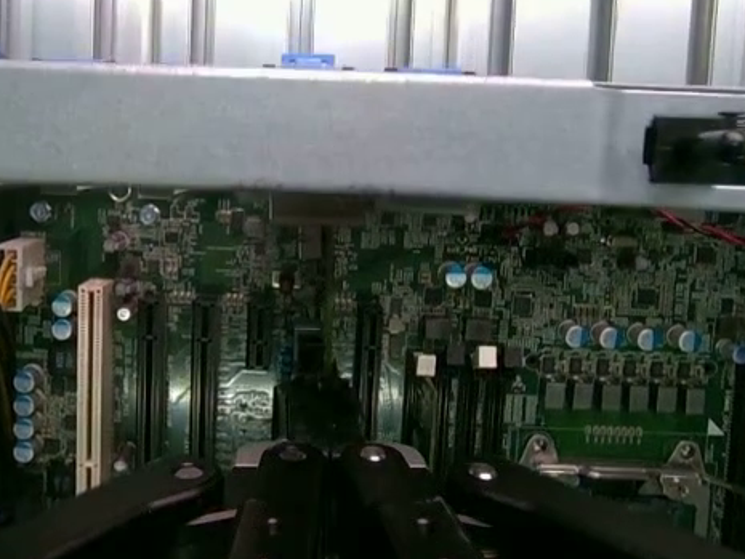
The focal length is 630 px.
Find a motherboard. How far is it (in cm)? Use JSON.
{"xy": [567, 341], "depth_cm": 22.9}
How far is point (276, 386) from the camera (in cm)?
23.8
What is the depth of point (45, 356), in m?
0.240
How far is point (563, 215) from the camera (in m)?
0.230
